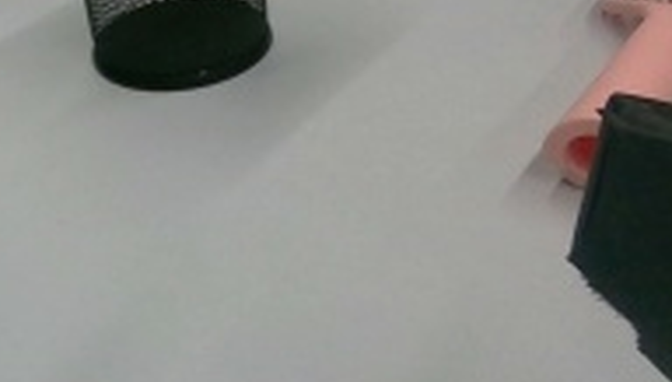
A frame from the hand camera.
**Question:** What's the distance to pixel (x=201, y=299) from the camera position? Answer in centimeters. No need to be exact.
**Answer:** Estimated at 22 centimeters.

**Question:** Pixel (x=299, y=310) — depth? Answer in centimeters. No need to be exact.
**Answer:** It's about 22 centimeters away.

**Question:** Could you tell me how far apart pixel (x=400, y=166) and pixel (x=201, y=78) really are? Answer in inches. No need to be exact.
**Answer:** Looks like 4 inches.

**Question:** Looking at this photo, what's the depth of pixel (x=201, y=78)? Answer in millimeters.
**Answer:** About 319 millimeters from the camera.

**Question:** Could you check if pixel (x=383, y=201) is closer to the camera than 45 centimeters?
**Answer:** Yes

